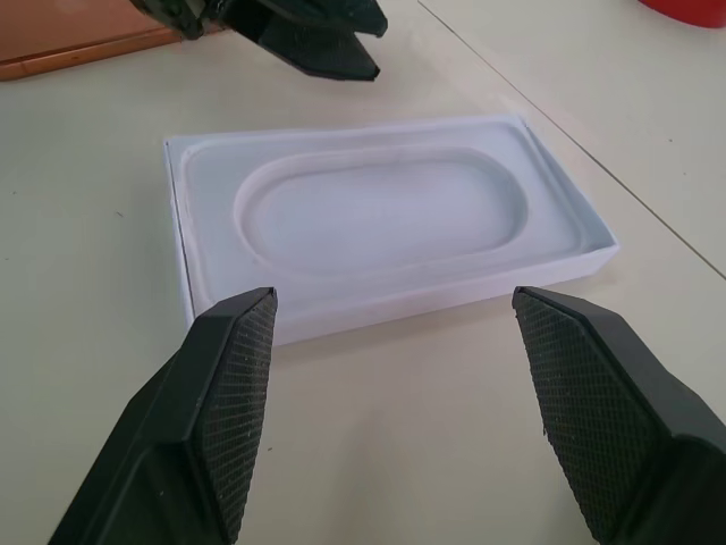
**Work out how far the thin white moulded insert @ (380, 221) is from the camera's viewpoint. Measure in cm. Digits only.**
20.2

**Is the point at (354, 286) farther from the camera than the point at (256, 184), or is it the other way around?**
point at (256, 184)

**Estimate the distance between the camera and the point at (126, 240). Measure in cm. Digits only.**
17.6

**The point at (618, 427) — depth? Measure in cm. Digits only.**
6.3

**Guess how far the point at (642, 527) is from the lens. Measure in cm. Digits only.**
6.0

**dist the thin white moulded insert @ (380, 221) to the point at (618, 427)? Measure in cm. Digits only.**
14.9

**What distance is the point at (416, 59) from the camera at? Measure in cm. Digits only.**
30.0

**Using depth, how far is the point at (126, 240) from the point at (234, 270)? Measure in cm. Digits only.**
4.8

